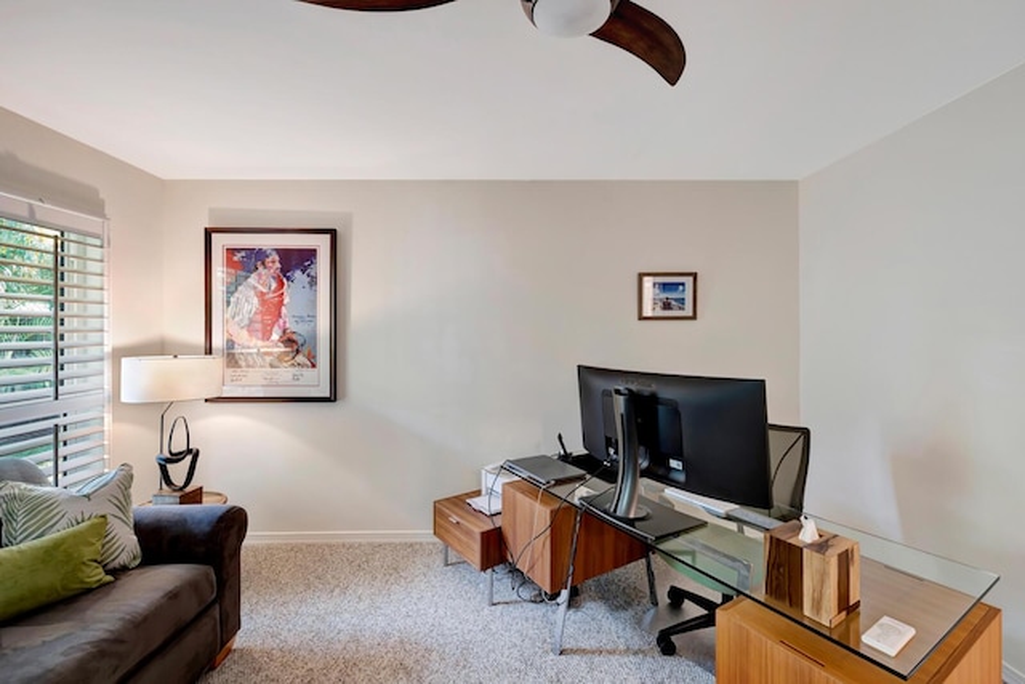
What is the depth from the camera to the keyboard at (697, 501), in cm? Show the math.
Edges: (663, 490), (733, 509)
True size across the view ≈ 30.8 cm
Size in pixels = sqrt((733 - 663)^2 + (509 - 490)^2) = 73 px
Focal length ≈ 410 px
Distance = focal length * true size / size in pixels = 410 * 30.8 / 73 = 173.0 cm
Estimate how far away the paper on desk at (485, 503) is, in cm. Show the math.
Edges: (465, 501), (501, 501)
True size across the view ≈ 20.3 cm
Size in pixels = 501 - 465 = 36 px
Distance = focal length * true size / size in pixels = 410 * 20.3 / 36 = 231.2 cm
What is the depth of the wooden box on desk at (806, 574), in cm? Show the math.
Edges: (822, 529), (822, 625)
True size across the view ≈ 24.1 cm
Size in pixels = 625 - 529 = 96 px
Distance = focal length * true size / size in pixels = 410 * 24.1 / 96 = 102.9 cm
